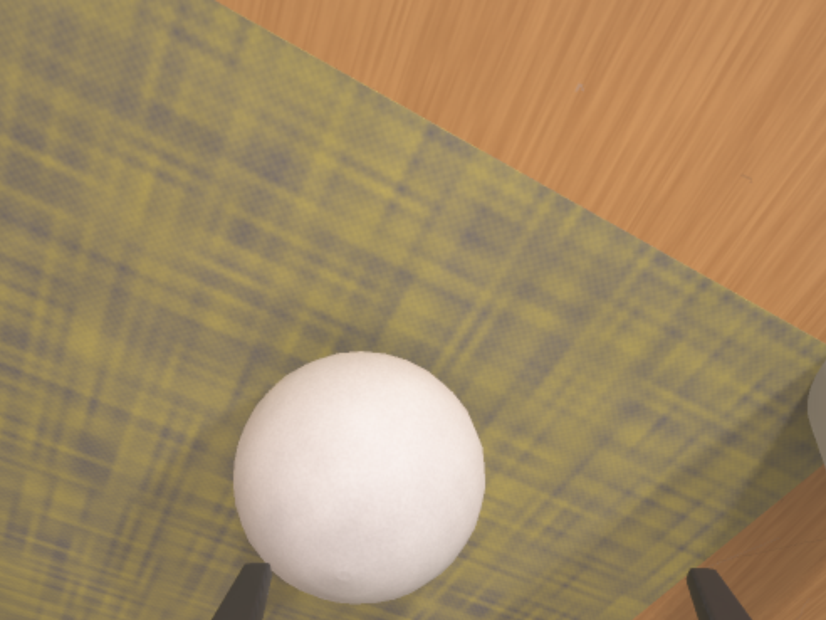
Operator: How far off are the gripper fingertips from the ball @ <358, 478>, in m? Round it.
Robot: 0.04
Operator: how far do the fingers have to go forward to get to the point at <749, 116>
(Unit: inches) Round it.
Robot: 3
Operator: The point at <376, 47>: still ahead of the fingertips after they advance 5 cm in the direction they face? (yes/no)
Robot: yes
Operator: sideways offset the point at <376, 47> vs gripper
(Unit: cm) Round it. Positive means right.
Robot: -2
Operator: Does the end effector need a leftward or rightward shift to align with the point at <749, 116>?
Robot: right
